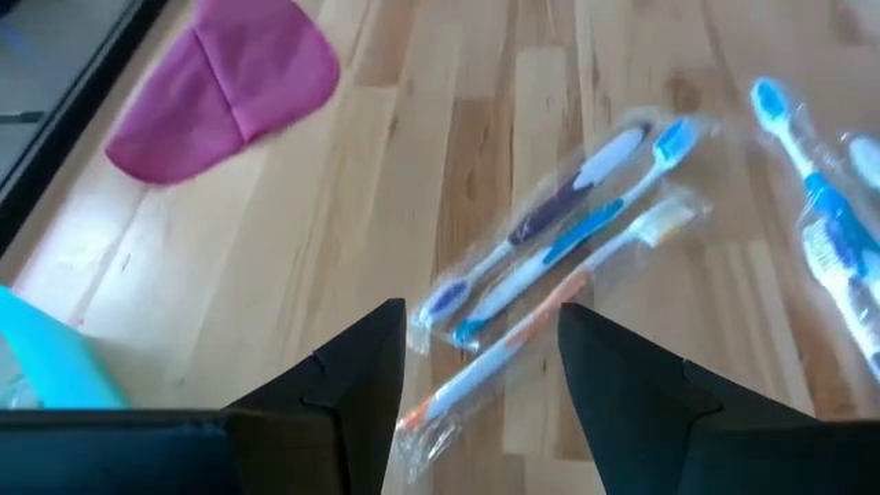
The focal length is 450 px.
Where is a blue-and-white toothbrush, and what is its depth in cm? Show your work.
Position in the image: (842, 248)
Edge pixels: (804, 237), (852, 208)
Apparent size = √((852 - 804)² + (237 - 208)²) = 56 px
Real size ≈ 2.8 cm
Depth = focal length × real size / apparent size = 450 × 2.8 / 56 = 22.5 cm
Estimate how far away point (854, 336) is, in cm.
19.6
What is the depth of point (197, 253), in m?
0.289
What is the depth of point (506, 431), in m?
0.204
